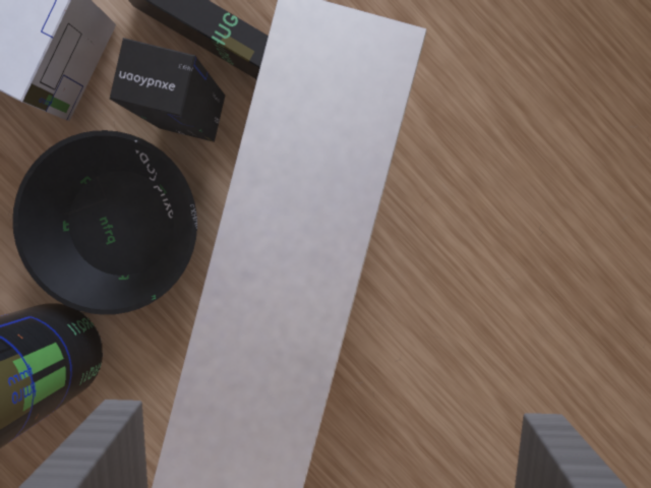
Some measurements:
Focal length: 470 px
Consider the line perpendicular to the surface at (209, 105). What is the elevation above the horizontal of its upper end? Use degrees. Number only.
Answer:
0
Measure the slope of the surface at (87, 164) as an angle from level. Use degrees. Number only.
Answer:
50
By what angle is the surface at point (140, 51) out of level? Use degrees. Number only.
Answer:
0
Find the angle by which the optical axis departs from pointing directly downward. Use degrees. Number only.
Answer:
2
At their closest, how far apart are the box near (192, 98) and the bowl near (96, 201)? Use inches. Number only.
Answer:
0.4
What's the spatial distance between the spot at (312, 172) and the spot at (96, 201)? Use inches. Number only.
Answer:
8.3
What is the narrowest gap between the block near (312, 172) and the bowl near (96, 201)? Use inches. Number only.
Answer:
1.5
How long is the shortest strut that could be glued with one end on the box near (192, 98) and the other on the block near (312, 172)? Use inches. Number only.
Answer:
2.0
